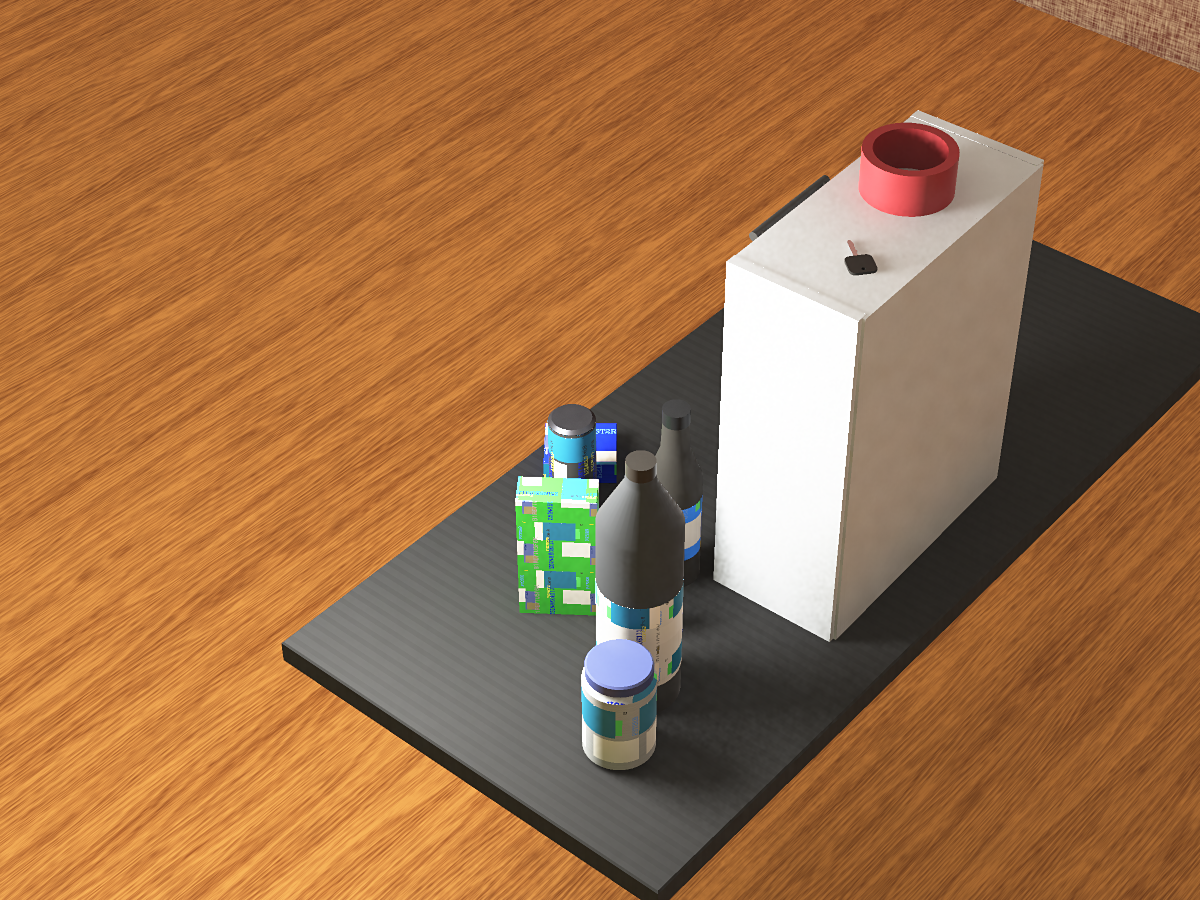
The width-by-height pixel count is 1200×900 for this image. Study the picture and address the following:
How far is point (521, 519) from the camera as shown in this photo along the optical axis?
2362 mm

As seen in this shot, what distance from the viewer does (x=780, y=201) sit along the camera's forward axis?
461.7 cm

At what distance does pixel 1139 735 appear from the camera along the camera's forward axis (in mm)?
3524

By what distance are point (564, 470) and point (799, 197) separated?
1.326 feet

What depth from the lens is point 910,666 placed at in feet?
11.93

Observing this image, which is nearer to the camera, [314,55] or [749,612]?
[749,612]

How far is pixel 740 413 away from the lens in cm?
231.4

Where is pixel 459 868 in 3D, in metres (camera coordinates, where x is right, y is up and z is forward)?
(-0.206, -0.614, 3.332)

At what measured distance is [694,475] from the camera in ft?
7.85

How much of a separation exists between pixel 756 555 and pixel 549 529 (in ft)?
0.74

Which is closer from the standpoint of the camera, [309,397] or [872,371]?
[872,371]

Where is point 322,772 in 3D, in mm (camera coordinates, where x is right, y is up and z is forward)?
(-424, -493, 3472)

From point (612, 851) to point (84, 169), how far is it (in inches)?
114.09

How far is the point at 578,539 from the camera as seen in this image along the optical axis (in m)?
2.38

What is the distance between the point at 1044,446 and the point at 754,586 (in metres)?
0.44

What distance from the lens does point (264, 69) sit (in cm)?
500.7

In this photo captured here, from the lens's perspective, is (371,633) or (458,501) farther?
(458,501)
